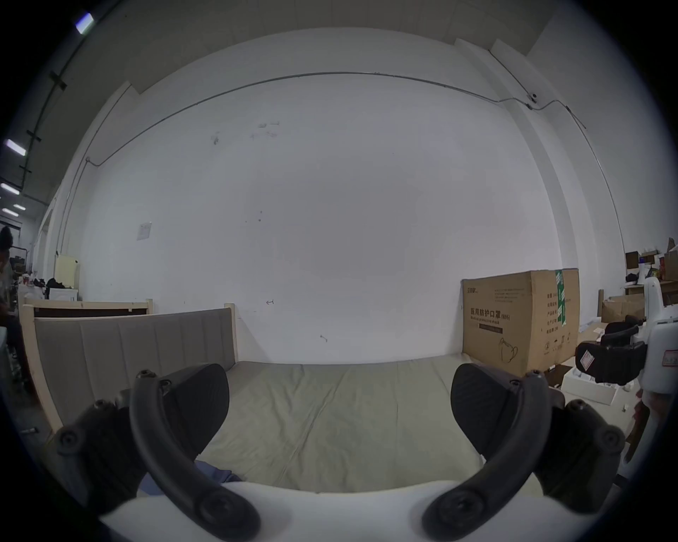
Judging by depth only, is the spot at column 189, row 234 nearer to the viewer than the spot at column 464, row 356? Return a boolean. false
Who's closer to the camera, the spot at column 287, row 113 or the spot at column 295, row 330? the spot at column 295, row 330
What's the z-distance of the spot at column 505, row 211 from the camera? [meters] 1.237 m
